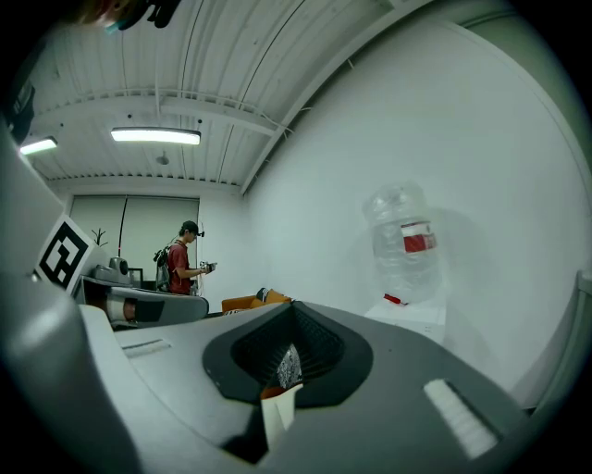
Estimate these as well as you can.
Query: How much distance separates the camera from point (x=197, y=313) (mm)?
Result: 118mm.
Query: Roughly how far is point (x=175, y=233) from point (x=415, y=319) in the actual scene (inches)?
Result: 140.0in.
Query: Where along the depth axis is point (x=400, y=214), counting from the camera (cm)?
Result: 42.9cm.
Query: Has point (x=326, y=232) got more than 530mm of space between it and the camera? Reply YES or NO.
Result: YES.
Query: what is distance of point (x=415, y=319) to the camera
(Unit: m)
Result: 0.327m.
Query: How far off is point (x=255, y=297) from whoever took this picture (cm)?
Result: 208.0cm.
